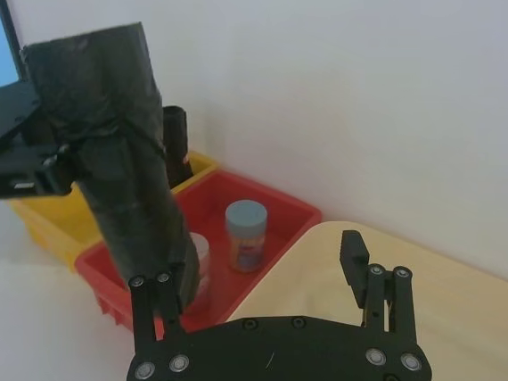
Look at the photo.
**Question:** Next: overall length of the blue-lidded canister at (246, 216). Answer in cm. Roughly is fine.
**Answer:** I'd guess 9 cm.

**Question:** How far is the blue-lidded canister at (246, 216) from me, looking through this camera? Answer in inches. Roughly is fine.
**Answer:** Around 16 in.

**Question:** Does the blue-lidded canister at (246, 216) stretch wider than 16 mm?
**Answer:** yes

